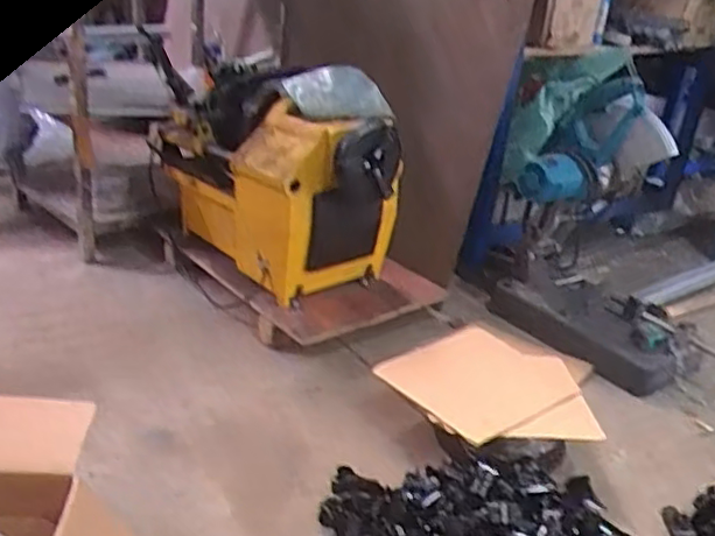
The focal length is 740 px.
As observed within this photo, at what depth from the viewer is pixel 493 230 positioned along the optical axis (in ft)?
6.568

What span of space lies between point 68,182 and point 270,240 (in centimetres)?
87.4

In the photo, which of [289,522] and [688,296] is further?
[688,296]

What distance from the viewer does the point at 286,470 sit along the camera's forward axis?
122.1 cm

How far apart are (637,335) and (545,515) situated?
0.613m

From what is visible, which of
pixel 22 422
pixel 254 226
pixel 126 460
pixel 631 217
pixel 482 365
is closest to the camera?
pixel 22 422

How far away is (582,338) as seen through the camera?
1631 mm

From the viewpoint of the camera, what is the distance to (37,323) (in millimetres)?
1549

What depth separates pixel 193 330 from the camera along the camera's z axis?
5.244 feet

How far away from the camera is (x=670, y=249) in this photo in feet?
7.260

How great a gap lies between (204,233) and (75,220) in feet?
1.314

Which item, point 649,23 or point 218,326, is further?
point 649,23

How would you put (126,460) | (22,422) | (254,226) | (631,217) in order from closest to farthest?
(22,422), (126,460), (254,226), (631,217)

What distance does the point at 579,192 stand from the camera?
1.689 m

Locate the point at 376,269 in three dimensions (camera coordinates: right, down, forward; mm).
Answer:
(42, 4, 1657)

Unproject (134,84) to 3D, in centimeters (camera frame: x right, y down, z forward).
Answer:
(-60.5, -49.9, 200.0)

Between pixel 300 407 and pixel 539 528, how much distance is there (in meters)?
0.495

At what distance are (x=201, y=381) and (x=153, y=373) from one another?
0.308 ft

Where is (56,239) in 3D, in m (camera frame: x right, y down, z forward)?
(-0.782, -0.074, 1.914)

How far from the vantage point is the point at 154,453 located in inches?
49.08

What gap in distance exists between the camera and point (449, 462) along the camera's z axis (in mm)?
1222

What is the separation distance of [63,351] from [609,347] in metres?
1.140

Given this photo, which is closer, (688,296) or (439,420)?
(439,420)
